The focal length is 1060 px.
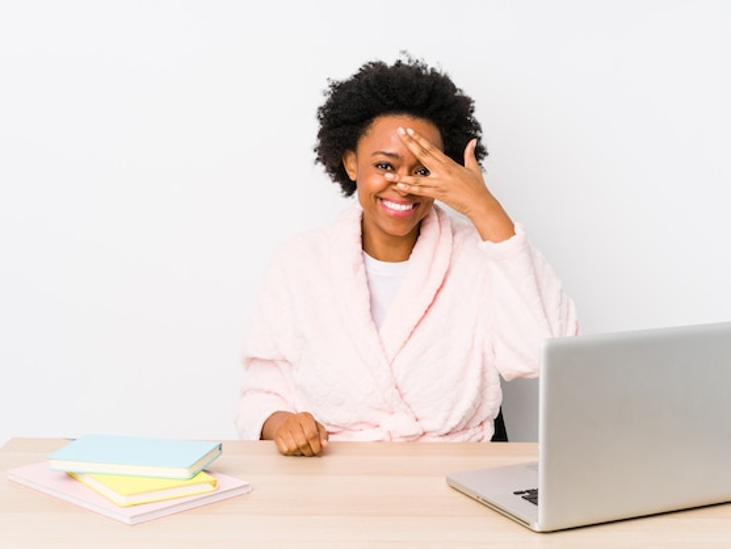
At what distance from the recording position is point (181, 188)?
2.96m

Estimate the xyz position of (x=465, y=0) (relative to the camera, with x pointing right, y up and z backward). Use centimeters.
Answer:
(27, 74, -288)

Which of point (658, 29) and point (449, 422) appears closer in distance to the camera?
point (449, 422)

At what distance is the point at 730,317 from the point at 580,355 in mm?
1777

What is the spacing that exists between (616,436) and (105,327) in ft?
6.27

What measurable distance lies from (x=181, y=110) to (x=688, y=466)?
1.86m

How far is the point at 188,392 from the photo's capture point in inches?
120

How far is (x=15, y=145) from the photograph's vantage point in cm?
295

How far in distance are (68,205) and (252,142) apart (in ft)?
1.79

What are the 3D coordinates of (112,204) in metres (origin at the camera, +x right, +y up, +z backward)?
(-0.71, 0.20, -2.96)

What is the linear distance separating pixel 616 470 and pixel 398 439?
0.82 meters

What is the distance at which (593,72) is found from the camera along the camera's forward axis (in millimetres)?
2913

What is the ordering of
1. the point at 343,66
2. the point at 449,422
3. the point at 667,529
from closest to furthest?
the point at 667,529 < the point at 449,422 < the point at 343,66

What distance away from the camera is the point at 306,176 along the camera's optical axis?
296 cm

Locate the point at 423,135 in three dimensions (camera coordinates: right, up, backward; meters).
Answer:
(0.13, 0.31, -2.34)

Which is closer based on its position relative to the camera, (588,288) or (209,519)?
(209,519)

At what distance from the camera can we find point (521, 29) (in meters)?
2.89

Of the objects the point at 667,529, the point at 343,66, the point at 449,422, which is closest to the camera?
the point at 667,529

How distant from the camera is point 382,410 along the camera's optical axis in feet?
7.41

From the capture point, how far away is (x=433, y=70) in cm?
246

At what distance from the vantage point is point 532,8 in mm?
2880

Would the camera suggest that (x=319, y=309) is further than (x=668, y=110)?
No

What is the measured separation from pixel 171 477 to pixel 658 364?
73 centimetres
